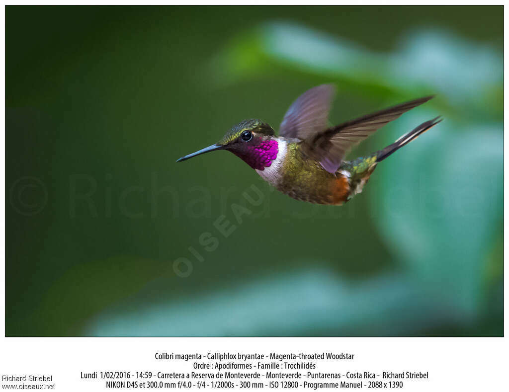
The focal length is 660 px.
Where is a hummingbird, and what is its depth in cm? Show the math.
Pixel: (315, 147)
Edges: (178, 161), (439, 121)
Span in the image = √((439 − 178)² + (161 − 121)²) = 264 px
True span ≈ 8.6 cm
Depth = focal length × true span / span in the image = 660 × 8.6 / 264 = 21.5 cm
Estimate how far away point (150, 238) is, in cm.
26.3
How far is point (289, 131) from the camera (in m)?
0.223
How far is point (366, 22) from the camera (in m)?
0.259
